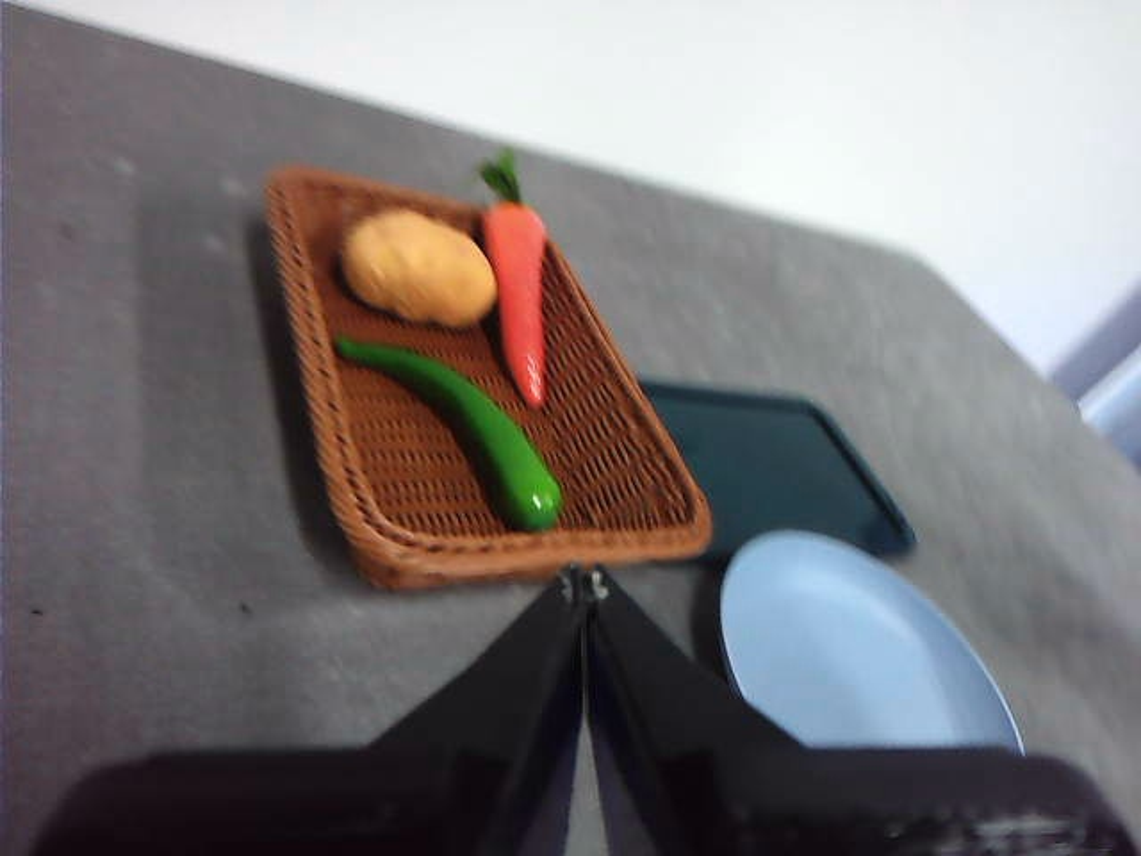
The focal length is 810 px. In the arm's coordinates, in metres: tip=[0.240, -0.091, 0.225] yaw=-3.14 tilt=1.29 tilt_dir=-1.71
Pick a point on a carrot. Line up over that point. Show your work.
Carrot: at (512, 227)
Going straight down, the gripper lands: below the image
Gap right in the image ≈ 0.008 m
Gap up in the image ≈ 0.392 m
Image right, in the arm's axes = (cos(yaw), sin(yaw)) = (cos(-3.14), sin(-3.14)) = (-1.000, -0.002)
Image up, in the arm's axes = (-sin(yaw), cos(yaw)) = (0.002, -1.000)
Move = gap right × image right + gap up × image up = 0.008 × (-1.000, -0.002) + 0.392 × (0.002, -1.000) = (-0.007, -0.392) m
Target = tip + move = (0.240, -0.091) + (-0.007, -0.392) = (0.233, -0.483) m
Length of the move = √((-0.007)² + (-0.392)²) = 0.392 m
Lined up already (within 0.02 m)? 0.392 ≥ 0.02, so no
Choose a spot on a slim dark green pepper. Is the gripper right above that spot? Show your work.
Slim dark green pepper: at (525, 491)
Going straight down, the gripper lands: below the image
Gap right in the image ≈ 0.043 m
Gap up in the image ≈ 0.203 m
Image right, in the arm's axes = (cos(yaw), sin(yaw)) = (cos(-3.14), sin(-3.14)) = (-1.000, -0.002)
Image up, in the arm's axes = (-sin(yaw), cos(yaw)) = (0.002, -1.000)
Move = gap right × image right + gap up × image up = 0.043 × (-1.000, -0.002) + 0.203 × (0.002, -1.000) = (-0.043, -0.203) m
Target = tip + move = (0.240, -0.091) + (-0.043, -0.203) = (0.197, -0.294) m
Length of the move = √((-0.043)² + (-0.203)²) = 0.208 m
Lined up (within 0.02 m)? 0.208 ≥ 0.02, so no
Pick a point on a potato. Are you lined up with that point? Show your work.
Potato: at (414, 266)
Going straight down, the gripper lands: below the image
Gap right in the image ≈ -0.040 m
Gap up in the image ≈ 0.333 m
Image right, in the arm's axes = (cos(yaw), sin(yaw)) = (cos(-3.14), sin(-3.14)) = (-1.000, -0.002)
Image up, in the arm's axes = (-sin(yaw), cos(yaw)) = (0.002, -1.000)
Move = gap right × image right + gap up × image up = -0.040 × (-1.000, -0.002) + 0.333 × (0.002, -1.000) = (0.041, -0.333) m
Target = tip + move = (0.240, -0.091) + (0.041, -0.333) = (0.281, -0.424) m
Length of the move = √(0.041² + (-0.333)²) = 0.336 m
Lined up (within 0.02 m)? 0.336 ≥ 0.02, so no
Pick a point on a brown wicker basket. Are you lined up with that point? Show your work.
Brown wicker basket: at (385, 482)
Going straight down, the gripper lands: below the image
Gap right in the image ≈ -0.020 m
Gap up in the image ≈ 0.211 m
Image right, in the arm's axes = (cos(yaw), sin(yaw)) = (cos(-3.14), sin(-3.14)) = (-1.000, -0.002)
Image up, in the arm's axes = (-sin(yaw), cos(yaw)) = (0.002, -1.000)
Move = gap right × image right + gap up × image up = -0.020 × (-1.000, -0.002) + 0.211 × (0.002, -1.000) = (0.020, -0.211) m
Target = tip + move = (0.240, -0.091) + (0.020, -0.211) = (0.260, -0.302) m
Length of the move = √(0.020² + (-0.211)²) = 0.212 m
Lined up (within 0.02 m)? 0.212 ≥ 0.02, so no
